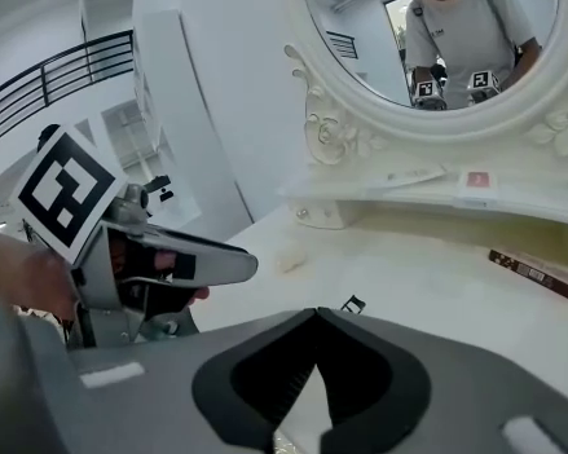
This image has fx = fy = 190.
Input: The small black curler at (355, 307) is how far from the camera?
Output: It's roughly 201 mm from the lens.
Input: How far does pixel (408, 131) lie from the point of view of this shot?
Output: It's about 262 mm away.
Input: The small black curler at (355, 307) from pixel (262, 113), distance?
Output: Approximately 668 mm.
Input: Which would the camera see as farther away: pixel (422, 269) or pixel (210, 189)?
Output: Pixel (210, 189) is the more distant one.
